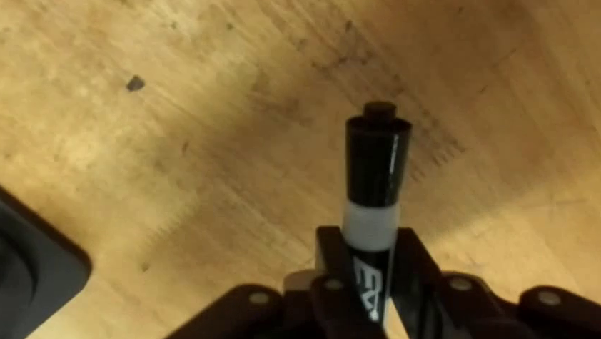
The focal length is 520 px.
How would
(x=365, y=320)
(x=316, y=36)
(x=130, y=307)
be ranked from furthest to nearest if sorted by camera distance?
(x=130, y=307)
(x=316, y=36)
(x=365, y=320)

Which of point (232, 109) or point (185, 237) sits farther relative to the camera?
point (185, 237)

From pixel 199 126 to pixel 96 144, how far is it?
3.9 centimetres

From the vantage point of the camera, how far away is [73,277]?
206 millimetres

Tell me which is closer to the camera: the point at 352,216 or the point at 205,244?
the point at 352,216

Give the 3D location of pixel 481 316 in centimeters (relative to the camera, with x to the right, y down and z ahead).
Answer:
(3.8, 3.1, 11.2)

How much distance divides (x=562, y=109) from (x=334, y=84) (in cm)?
8.5

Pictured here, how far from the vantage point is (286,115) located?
0.191 m

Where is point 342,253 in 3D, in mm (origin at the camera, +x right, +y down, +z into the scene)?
(12, 24, 147)

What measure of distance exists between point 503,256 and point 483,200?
0.098ft

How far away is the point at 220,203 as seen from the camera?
20.5 cm

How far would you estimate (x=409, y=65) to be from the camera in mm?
186

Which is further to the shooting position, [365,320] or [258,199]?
[258,199]

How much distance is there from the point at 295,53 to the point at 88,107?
76 millimetres

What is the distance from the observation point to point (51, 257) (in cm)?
20.1

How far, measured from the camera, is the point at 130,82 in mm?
182

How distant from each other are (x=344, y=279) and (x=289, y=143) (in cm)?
7.6

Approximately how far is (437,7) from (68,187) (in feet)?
0.489

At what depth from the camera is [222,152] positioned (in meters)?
0.196

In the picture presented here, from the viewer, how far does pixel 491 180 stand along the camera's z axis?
20.8cm

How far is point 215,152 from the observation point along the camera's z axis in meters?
0.195

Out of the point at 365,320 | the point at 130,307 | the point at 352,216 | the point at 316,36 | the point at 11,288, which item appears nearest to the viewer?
the point at 365,320

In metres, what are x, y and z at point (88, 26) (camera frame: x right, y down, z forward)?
(-0.071, -0.047, 0.173)
